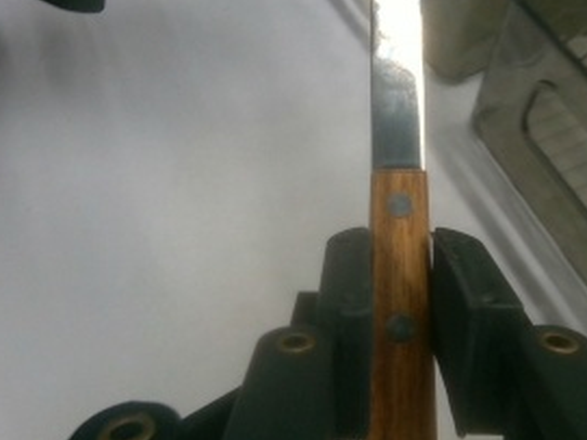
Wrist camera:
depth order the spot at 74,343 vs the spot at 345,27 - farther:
The spot at 345,27
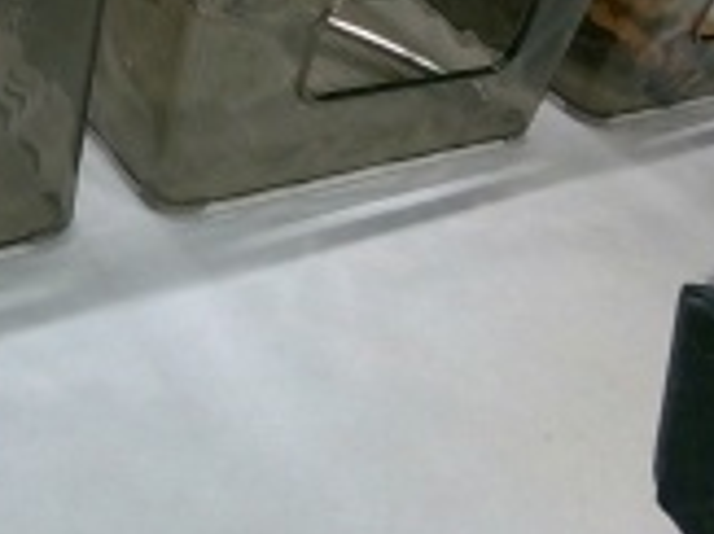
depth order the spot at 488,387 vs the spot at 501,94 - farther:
The spot at 501,94
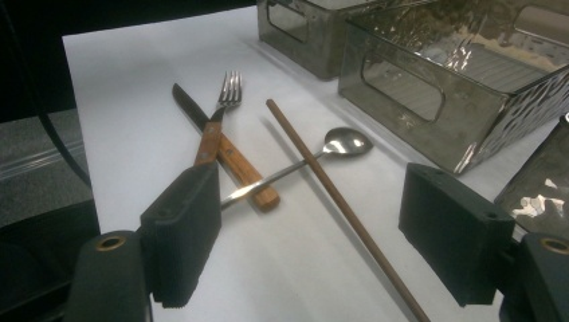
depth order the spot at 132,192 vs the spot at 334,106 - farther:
The spot at 334,106
